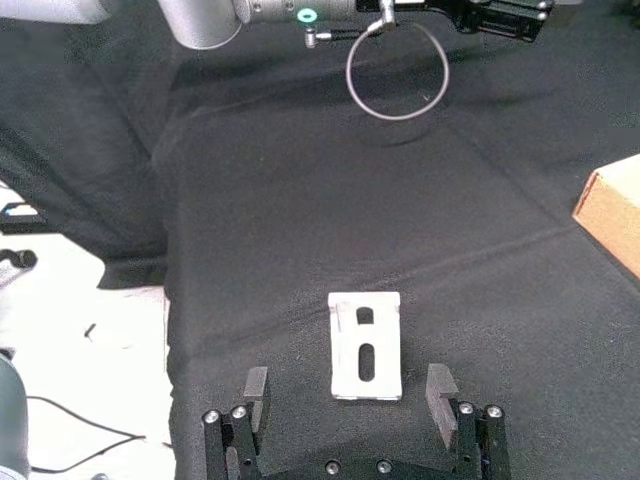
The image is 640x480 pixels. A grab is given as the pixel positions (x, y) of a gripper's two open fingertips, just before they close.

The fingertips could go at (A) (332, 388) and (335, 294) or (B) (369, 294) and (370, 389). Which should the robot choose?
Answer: B

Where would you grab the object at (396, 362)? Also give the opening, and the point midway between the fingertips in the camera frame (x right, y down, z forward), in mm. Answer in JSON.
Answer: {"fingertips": [[312, 353], [421, 355]], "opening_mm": 57, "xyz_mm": [25, 60, 206]}

